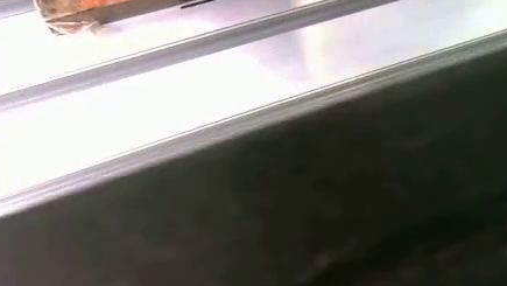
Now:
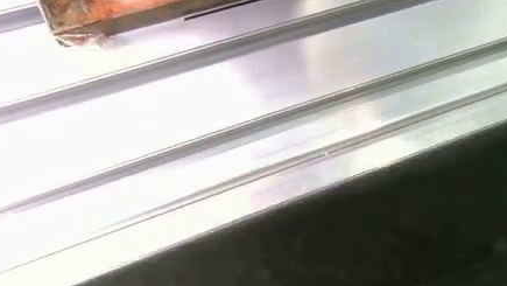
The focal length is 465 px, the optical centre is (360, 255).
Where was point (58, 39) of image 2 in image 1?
[51, 26]
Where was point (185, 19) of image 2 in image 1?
[182, 7]
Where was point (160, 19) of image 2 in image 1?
[155, 6]
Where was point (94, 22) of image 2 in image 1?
[88, 10]
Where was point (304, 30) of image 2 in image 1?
[304, 20]
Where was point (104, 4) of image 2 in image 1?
out of view
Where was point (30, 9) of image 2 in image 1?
out of view
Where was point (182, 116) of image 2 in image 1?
[178, 106]
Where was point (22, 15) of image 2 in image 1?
[13, 2]
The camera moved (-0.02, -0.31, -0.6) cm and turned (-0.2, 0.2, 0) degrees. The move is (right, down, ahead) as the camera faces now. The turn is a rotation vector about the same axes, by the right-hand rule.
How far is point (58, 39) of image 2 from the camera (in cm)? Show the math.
Same point in image 1: (51, 26)
Lens distortion: too large to triangulate
Depth by eye ≈ 18.8 cm
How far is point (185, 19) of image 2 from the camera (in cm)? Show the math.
Same point in image 1: (182, 7)
Lens distortion: small
With the camera's turn undone = (182, 7) rotated by (0.2, -0.2, 0) degrees = (180, 5)
Shift in y = 5 − 19 = -14 px
Pixels from centre = 5 − 255 = -250 px
Depth = (focal length × move down − pixels from centre × move ahead) ÷ shift = (465 × (-0.31) − (-250) × (-0.6)) ÷ (-14) = (-144.15 − 150) ÷ (-14) = -294.15 ÷ (-14) = 21.0 cm
